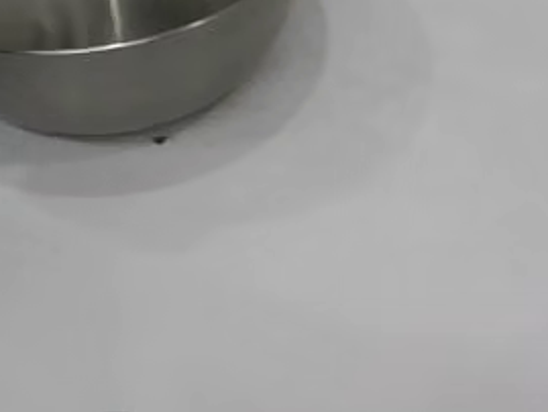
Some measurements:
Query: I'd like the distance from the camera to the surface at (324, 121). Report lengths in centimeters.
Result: Roughly 47.7 cm
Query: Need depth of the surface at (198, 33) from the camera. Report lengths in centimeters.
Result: Roughly 39.1 cm
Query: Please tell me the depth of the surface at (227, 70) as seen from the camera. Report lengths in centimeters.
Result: Roughly 43.1 cm
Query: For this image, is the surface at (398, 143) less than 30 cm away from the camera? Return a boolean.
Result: False
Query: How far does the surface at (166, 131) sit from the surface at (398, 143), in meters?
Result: Roughly 0.105 m
